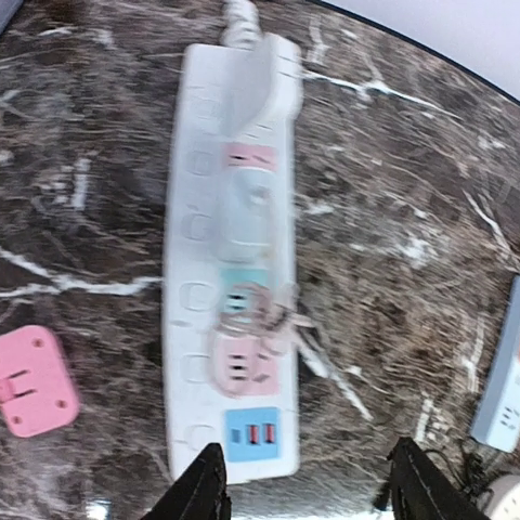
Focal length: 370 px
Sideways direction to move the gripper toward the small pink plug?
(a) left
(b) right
(a) left
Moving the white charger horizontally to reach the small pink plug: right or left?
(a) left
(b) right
(a) left
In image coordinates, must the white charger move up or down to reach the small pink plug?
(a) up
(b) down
(b) down
